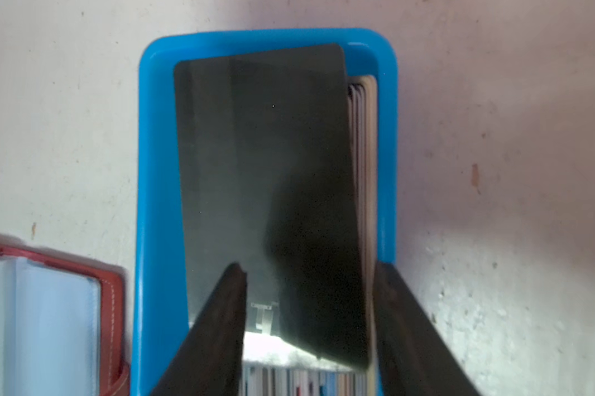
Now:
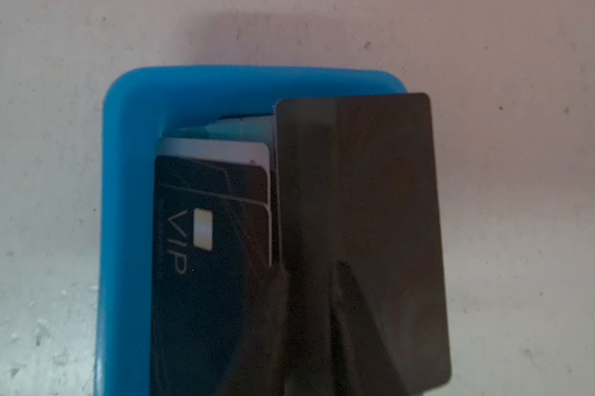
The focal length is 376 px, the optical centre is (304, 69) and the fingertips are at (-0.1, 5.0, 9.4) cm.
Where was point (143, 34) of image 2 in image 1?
[216, 8]
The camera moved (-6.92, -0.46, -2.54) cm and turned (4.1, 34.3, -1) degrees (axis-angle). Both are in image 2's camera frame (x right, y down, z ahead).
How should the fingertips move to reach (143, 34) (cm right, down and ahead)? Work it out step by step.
In image 1: (216, 8)
Lens distortion: small
Corrected for the turn = (216, 8) rotated by (-4.1, -34.3, 1) degrees = (-101, 11)
Disparity in x = -101 - 143 = -244 px
Pixels from centre = -101 - 304 = -405 px
Depth = (focal length * move right - pixels from centre * move ahead) / disparity = (376 * (-6.92) - (-405) * (-2.54)) / (-244) = (-2601.92 - 1028.7) / (-244) = -3630.62 / (-244) = 14.9 cm
Right of the camera = (x - centre x) * depth / focal length = (143 - 304) * 14.9 / 376 = -6.4 cm
Down from the camera = (y - centre y) * depth / focal length = (34 - 69) * 14.9 / 376 = -1.4 cm
From the fingertips = (right, down, depth) - fingertips = (-6.4, -1.4, 14.9) - (-0.1, 5.0, 9.4) = (-6.3, -6.4, 5.5) cm
Between the fingers? no
